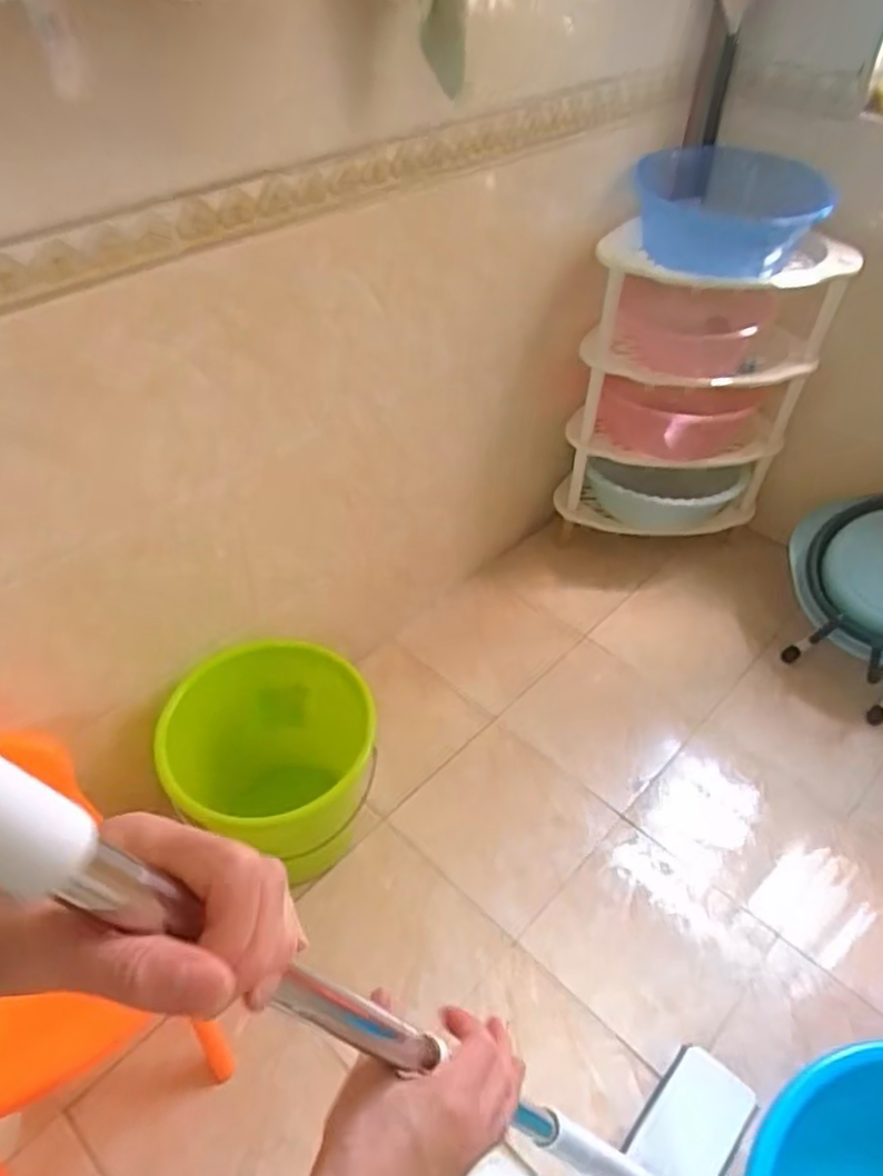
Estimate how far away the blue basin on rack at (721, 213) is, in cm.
139.8
